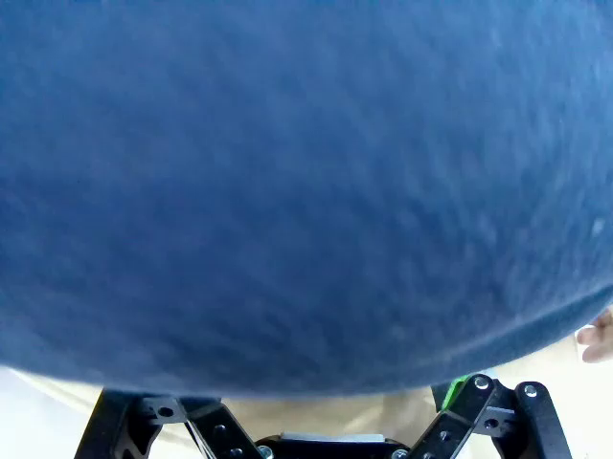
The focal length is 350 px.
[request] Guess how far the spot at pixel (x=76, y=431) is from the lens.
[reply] 19.5 centimetres from the camera.
